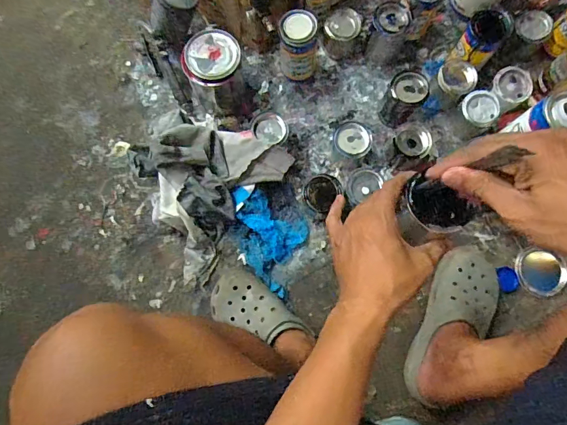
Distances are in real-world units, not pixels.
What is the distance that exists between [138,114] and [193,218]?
27.9cm

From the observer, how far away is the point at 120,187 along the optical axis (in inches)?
30.99

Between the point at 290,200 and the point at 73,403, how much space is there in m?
0.554

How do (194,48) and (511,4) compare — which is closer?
(194,48)

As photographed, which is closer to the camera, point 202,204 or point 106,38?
point 202,204

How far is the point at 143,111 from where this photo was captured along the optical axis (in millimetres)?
823

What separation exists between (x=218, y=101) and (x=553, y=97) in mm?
587

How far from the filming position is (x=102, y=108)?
2.722 feet

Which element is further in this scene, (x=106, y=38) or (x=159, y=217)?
(x=106, y=38)

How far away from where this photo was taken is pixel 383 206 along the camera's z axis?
0.402 metres

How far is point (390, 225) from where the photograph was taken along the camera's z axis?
38.5cm

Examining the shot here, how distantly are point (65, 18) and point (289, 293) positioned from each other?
2.451 ft

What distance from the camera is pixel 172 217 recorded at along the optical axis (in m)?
0.709

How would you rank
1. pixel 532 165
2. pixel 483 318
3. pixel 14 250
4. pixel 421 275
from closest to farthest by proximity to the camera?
pixel 532 165 < pixel 421 275 < pixel 483 318 < pixel 14 250

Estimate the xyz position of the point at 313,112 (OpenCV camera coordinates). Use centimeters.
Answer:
(6.3, -20.7, 81.6)

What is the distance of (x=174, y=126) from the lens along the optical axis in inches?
28.81

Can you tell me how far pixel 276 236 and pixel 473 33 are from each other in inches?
20.35

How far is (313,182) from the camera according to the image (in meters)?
0.693

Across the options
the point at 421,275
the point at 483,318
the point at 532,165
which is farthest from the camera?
the point at 483,318

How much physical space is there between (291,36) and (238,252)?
409 millimetres

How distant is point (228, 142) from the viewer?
0.733 m

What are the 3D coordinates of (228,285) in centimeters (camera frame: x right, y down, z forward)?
(-9.7, 12.9, 70.1)

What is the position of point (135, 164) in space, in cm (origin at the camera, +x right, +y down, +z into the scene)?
(-26.4, -8.6, 71.3)
